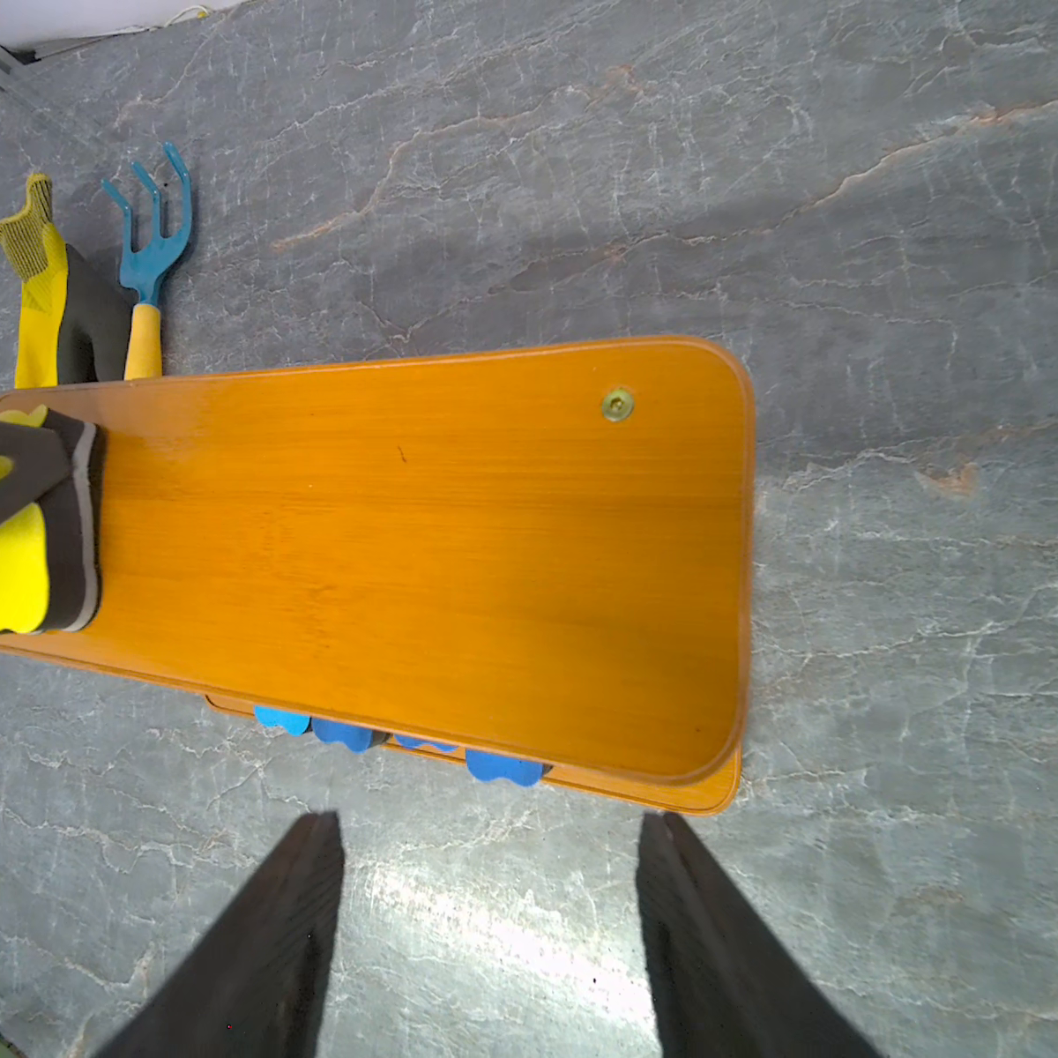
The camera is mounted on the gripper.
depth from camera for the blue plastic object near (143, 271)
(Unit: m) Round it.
0.44m
